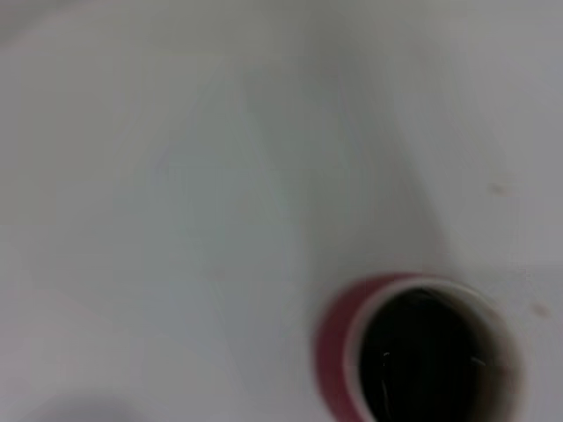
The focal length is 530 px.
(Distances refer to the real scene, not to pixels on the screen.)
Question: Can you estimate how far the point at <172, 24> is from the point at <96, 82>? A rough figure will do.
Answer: approximately 6 centimetres

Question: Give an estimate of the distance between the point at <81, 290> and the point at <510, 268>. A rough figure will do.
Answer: approximately 26 centimetres

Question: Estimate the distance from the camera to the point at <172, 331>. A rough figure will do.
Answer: approximately 31 centimetres

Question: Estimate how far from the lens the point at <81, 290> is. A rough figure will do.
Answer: approximately 30 centimetres

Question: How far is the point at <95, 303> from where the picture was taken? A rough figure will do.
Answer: approximately 30 centimetres

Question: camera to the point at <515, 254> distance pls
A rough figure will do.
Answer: approximately 34 centimetres

